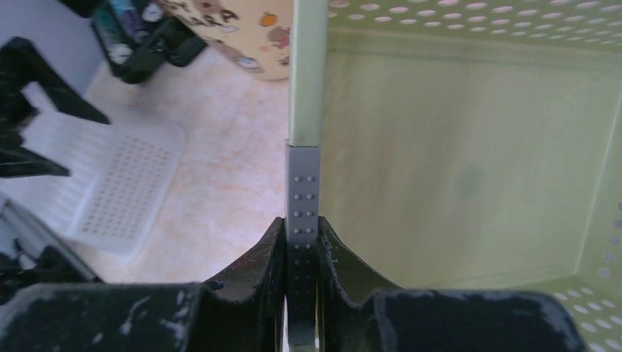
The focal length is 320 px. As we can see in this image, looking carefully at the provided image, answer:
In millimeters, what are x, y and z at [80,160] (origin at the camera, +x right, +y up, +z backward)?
(-365, 27, -495)

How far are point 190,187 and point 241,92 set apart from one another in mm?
183

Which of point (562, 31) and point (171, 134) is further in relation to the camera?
point (171, 134)

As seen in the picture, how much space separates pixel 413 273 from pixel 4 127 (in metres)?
0.469

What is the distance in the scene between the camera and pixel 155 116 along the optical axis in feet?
1.944

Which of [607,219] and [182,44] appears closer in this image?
[607,219]

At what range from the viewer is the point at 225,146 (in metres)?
0.527

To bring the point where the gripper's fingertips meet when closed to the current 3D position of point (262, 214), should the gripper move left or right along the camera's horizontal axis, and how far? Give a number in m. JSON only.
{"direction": "left", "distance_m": 0.069}

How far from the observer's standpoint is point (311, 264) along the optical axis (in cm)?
11.4

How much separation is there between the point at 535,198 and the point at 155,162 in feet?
1.732

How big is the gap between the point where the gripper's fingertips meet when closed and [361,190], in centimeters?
7.0

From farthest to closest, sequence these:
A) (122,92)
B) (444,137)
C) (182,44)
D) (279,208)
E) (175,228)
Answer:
(122,92), (182,44), (175,228), (279,208), (444,137)

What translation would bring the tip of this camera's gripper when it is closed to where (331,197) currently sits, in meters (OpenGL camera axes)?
(0.017, 0.008, -0.050)

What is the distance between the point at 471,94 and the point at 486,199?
81 mm

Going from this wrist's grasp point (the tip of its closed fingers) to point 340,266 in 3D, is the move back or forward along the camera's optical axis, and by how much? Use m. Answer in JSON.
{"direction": "back", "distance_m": 0.062}

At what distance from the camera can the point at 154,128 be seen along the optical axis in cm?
52.8

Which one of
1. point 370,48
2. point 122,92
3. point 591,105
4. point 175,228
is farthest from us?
point 122,92

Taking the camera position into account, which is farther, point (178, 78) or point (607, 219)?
point (178, 78)

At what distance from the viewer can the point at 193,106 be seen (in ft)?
1.889

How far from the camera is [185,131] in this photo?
0.569m

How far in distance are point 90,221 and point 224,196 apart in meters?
0.206

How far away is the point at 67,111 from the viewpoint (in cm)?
42.4

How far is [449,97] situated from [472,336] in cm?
21.0

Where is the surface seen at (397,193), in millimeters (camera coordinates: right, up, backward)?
(59, -11, -218)

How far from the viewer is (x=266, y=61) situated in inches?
17.64

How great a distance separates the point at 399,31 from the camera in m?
0.185

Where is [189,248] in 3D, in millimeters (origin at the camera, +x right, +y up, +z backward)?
(-194, -112, -505)
